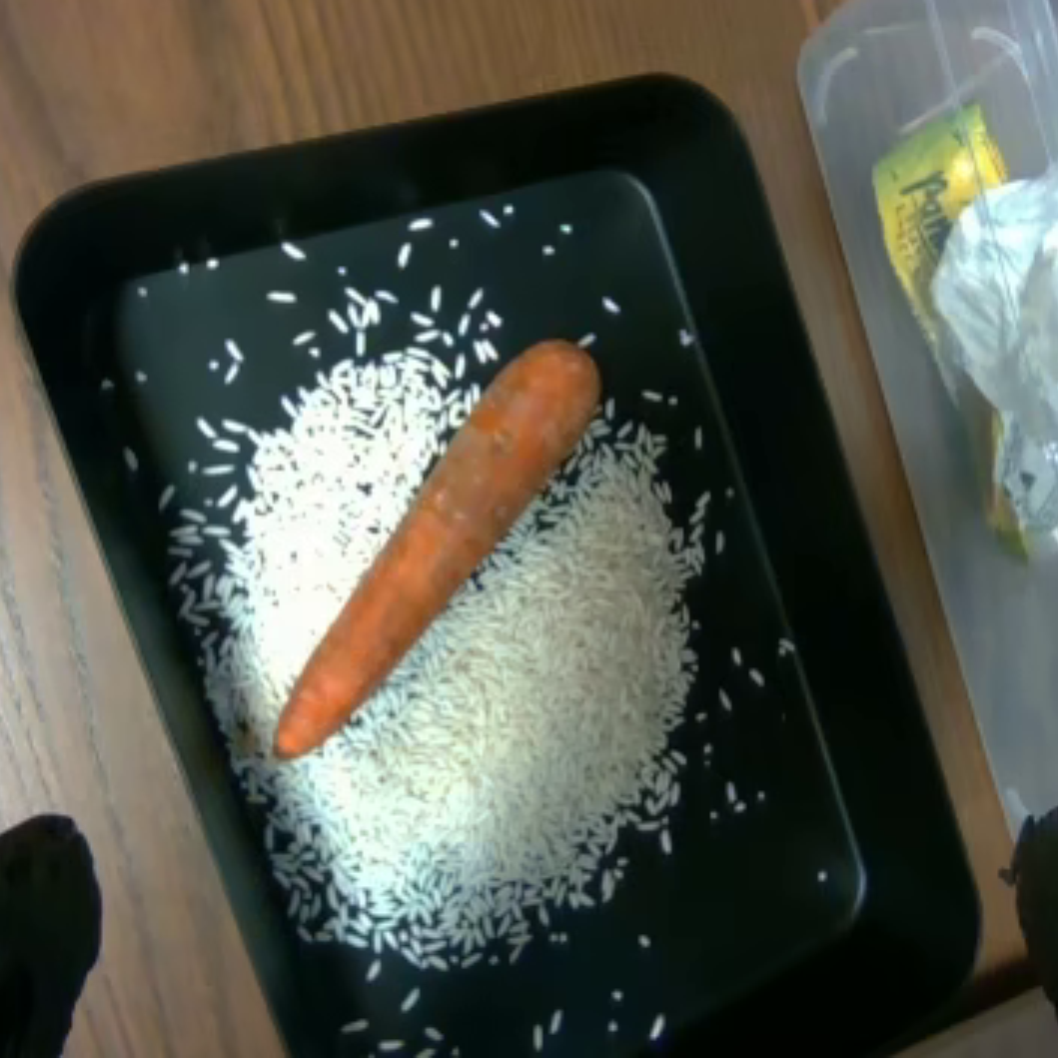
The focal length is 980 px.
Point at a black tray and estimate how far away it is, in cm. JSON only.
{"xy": [804, 906], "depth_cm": 30.4}
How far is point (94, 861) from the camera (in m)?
0.241
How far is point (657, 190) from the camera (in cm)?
29.0
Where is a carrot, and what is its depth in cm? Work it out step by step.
Position in the image: (514, 445)
Edge pixels: (278, 755), (580, 352)
Apparent span = sqrt((580 - 278)^2 + (755 - 352)^2) = 504 px
True span: about 12.9 cm
Distance from the camera = focal length * true span / apparent span = 980 * 12.9 / 504 = 25.1 cm
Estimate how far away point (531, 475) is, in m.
0.254
